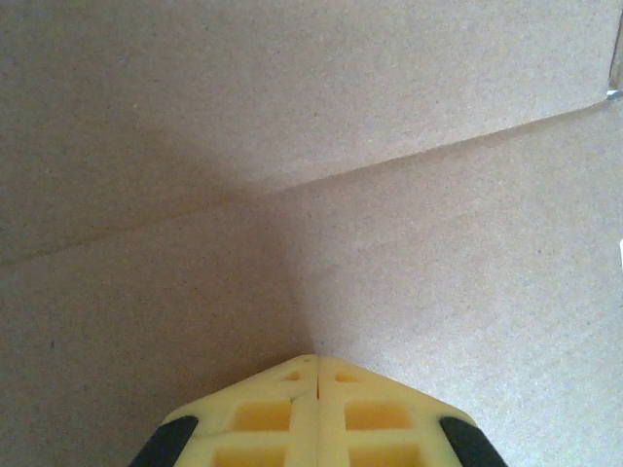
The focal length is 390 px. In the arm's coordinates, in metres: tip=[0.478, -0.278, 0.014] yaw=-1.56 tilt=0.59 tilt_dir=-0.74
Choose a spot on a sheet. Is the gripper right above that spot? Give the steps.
Sheet: pixel (389, 195)
Spot straight below the gripper: (310, 371)
Gap right in the picture ≈ 0.022 m
Gap up in the picture ≈ 0.044 m
Picture right, in the arm's axes = (cos(yaw), sin(yaw)) = (cos(-1.56), sin(-1.56)) = (0.011, -1.000)
Picture up, in the arm's axes = (-sin(yaw), cos(yaw)) = (1.000, 0.011)
Move = gap right × picture right + gap up × picture up = 0.022 × (0.011, -1.000) + 0.044 × (1.000, 0.011) = (0.044, -0.022) m
New position = tip + move = (0.478, -0.278) + (0.044, -0.022) = (0.522, -0.300) m
Length of the move = √(0.044² + (-0.022)²) = 0.049 m
Lined up (within 0.02 m)? 0.049 ≥ 0.02, so no
